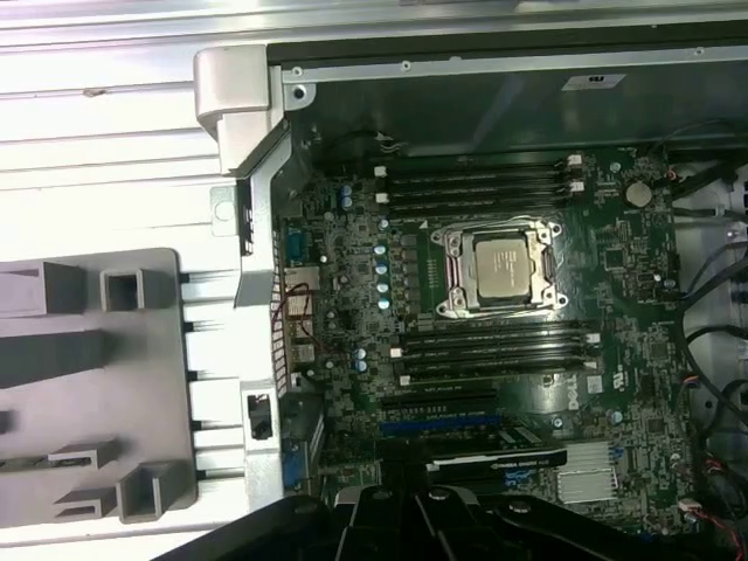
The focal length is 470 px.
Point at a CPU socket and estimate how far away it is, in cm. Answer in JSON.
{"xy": [499, 262], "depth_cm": 35.2}
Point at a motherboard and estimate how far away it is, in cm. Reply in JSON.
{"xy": [482, 304], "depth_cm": 35.3}
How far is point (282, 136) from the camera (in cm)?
22.5
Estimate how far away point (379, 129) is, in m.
0.300
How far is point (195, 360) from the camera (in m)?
0.372
